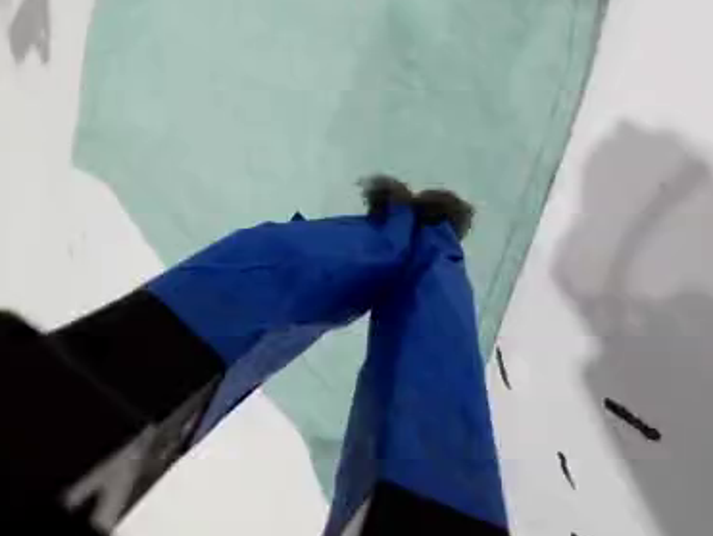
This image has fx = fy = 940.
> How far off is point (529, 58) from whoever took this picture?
It's roughly 9.4 inches from the lens.
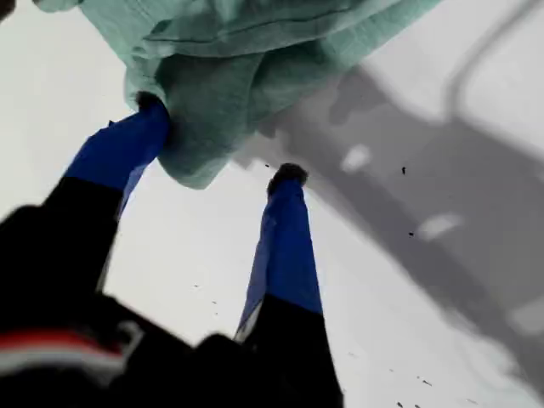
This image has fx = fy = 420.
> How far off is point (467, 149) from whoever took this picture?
It's roughly 4.7 inches from the lens.
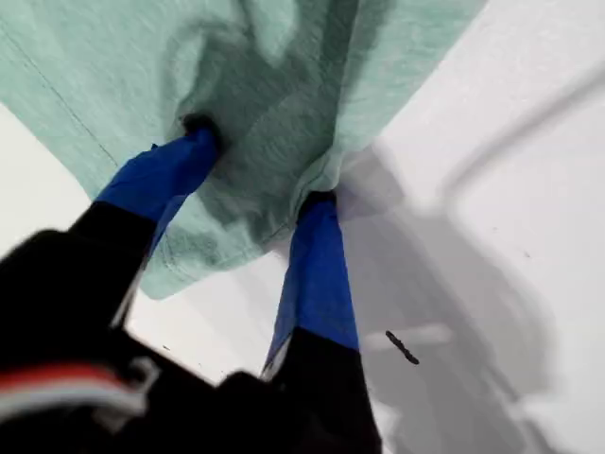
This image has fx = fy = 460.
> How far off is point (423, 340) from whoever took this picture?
It's roughly 6.1 inches from the lens.
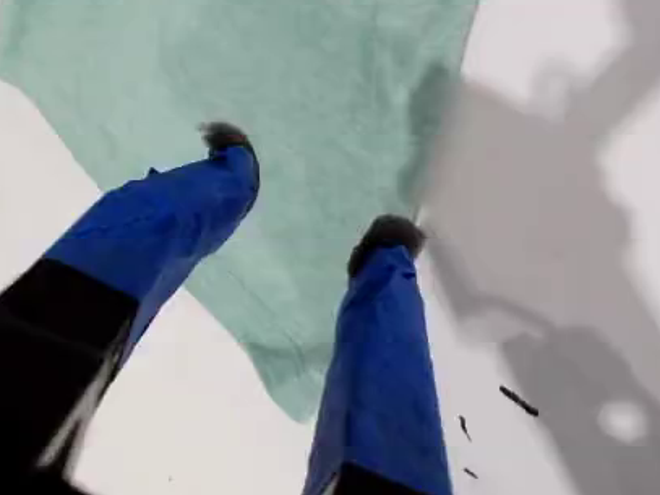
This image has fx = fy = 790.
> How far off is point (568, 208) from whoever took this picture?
It's roughly 10.1 inches from the lens.
